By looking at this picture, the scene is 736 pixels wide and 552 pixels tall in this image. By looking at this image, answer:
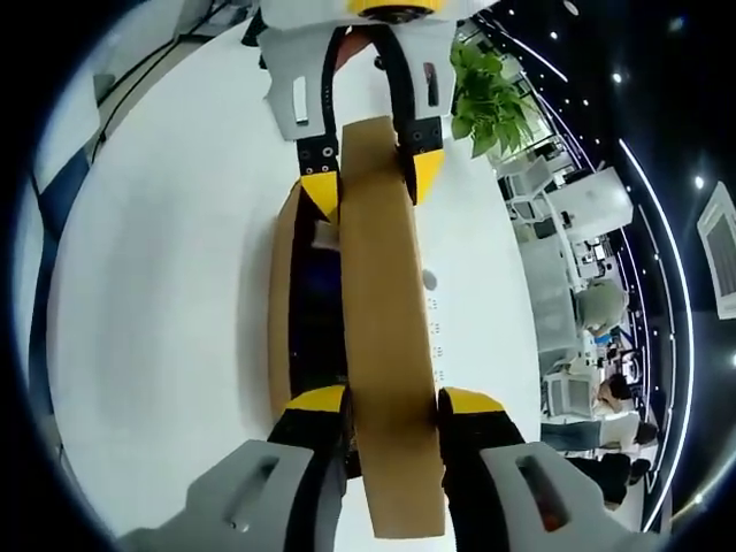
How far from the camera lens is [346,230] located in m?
0.13

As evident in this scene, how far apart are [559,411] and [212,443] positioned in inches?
101.89

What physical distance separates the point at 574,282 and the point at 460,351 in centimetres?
279.5

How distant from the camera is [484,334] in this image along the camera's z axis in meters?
0.51

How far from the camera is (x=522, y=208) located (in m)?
2.32

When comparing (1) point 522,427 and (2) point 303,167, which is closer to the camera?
(2) point 303,167

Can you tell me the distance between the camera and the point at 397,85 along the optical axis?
10.2 cm

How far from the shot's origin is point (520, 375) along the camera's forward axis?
1.944 ft

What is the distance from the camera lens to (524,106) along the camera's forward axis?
40.5 cm

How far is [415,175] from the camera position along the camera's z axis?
0.14 m

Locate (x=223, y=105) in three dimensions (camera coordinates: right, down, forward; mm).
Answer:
(-267, -289, 255)

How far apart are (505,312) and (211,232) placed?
0.68 metres

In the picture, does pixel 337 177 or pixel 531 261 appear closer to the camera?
pixel 337 177

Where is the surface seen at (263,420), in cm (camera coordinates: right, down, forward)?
(-12.9, 15.1, 20.4)

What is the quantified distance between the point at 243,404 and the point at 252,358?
0.173 feet

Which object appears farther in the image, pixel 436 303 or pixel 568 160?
pixel 568 160

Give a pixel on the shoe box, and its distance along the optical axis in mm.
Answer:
[280, 298], 215 mm

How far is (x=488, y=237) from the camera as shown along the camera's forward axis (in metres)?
0.67

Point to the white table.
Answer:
(150, 298)
